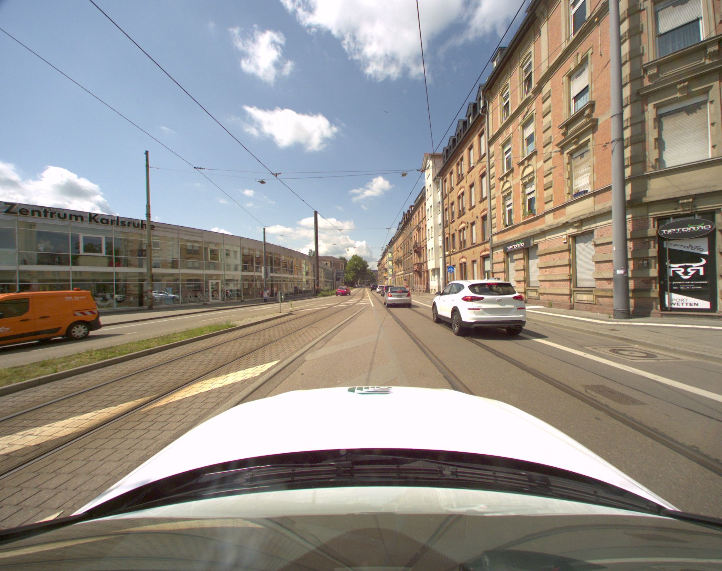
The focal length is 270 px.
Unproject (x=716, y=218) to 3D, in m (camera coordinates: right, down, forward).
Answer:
(10.71, -1.97, 8.25)

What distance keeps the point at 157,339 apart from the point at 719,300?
56.6ft

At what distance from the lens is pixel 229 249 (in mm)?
30105

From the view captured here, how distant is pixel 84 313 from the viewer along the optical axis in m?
9.93

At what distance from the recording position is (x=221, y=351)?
6.68 m

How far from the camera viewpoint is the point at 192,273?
24971mm

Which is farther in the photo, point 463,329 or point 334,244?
point 334,244

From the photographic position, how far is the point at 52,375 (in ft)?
16.5

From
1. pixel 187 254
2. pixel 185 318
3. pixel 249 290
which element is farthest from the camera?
pixel 249 290

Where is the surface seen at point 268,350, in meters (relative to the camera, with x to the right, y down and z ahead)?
(-2.44, 1.63, 6.75)

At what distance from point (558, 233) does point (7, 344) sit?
68.8ft

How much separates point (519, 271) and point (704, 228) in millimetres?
8442

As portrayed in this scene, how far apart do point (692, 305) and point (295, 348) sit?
12.6 meters

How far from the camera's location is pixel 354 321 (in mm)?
11450

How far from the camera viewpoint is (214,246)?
93.2ft

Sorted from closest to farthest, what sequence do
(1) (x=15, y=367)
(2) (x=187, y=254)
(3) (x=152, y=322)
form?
(1) (x=15, y=367) → (3) (x=152, y=322) → (2) (x=187, y=254)

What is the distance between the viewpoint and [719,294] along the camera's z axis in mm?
8181

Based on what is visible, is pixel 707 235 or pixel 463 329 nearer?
pixel 463 329

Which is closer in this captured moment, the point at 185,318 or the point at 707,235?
the point at 707,235

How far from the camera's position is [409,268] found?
57.4 metres

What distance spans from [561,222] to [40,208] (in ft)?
102

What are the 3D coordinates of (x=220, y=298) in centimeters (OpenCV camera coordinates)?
(-1483, 145, 2756)

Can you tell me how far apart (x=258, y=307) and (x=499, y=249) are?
19.8m
